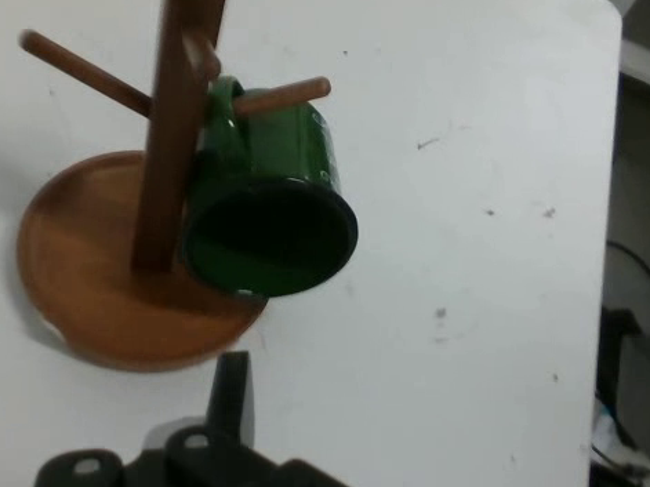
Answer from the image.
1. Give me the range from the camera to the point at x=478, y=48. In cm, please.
71.1 cm.
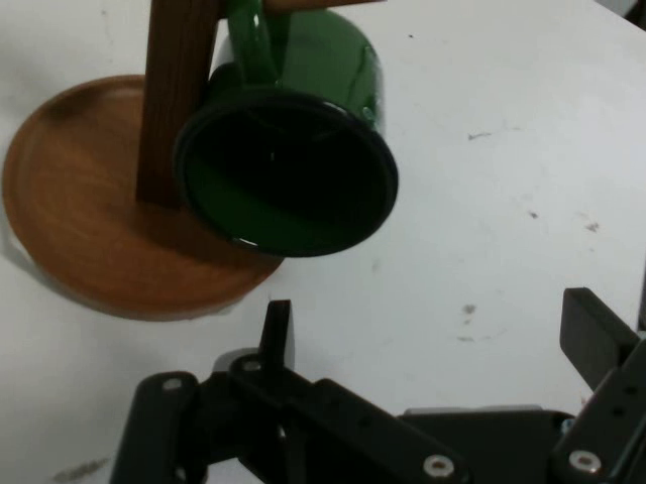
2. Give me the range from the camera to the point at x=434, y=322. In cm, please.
35.7 cm.
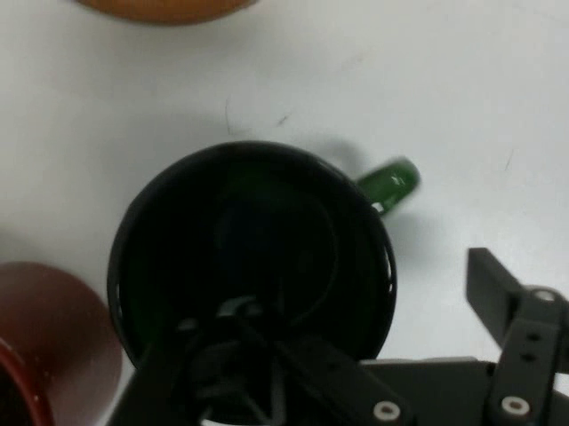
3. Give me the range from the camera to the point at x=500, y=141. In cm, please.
25.6 cm.
